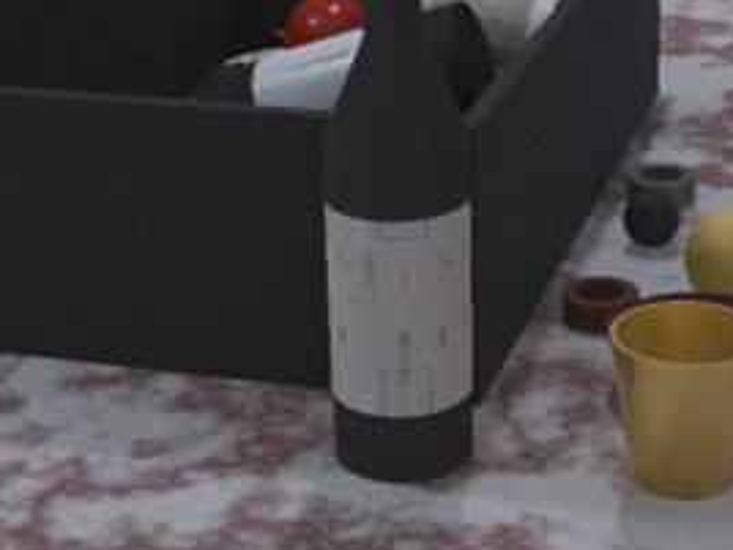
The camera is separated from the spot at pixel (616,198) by 1.43 m.
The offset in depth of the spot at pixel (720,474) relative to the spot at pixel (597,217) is -0.37 m.
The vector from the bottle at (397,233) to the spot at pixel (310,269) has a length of 0.14 m.
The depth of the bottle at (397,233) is 1.00 m.
